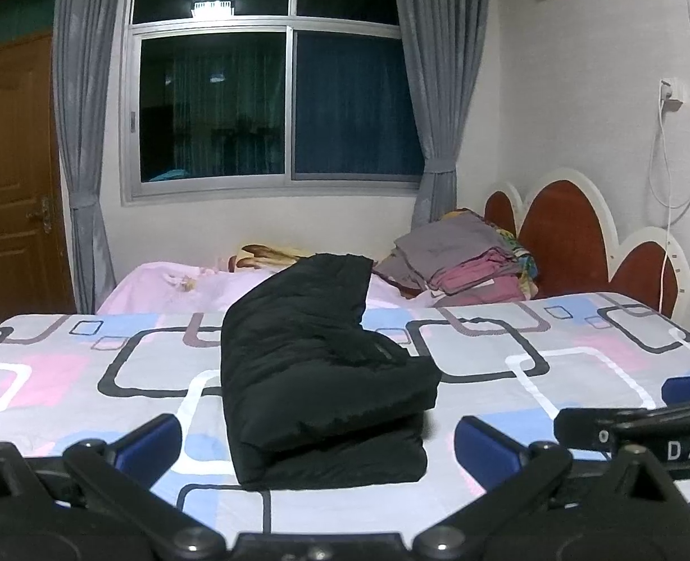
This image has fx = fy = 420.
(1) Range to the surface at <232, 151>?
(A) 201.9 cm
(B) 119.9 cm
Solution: (A) 201.9 cm
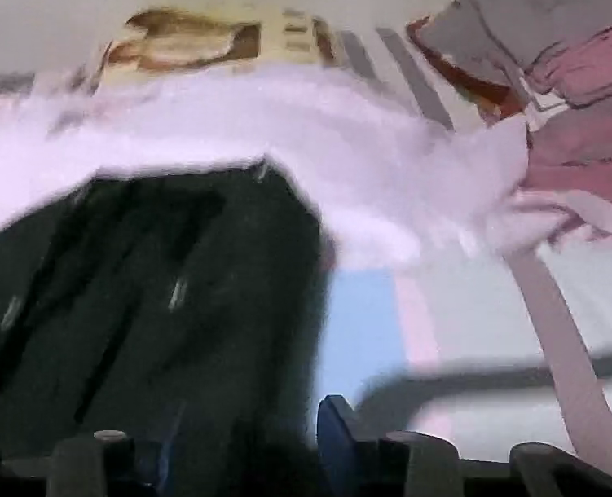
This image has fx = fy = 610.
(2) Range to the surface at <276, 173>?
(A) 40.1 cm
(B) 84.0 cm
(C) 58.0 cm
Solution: (A) 40.1 cm
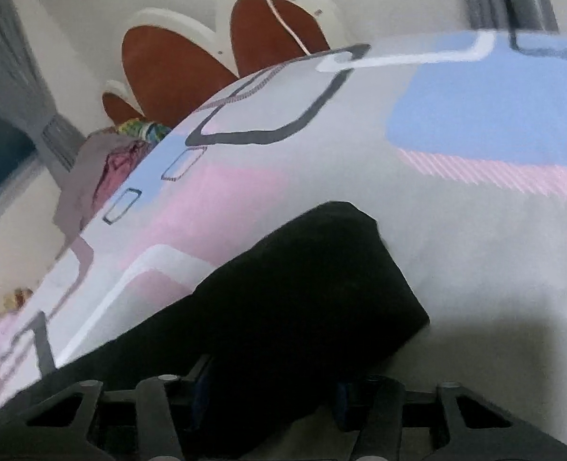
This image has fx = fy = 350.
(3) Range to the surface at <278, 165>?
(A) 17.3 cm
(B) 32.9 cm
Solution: (B) 32.9 cm
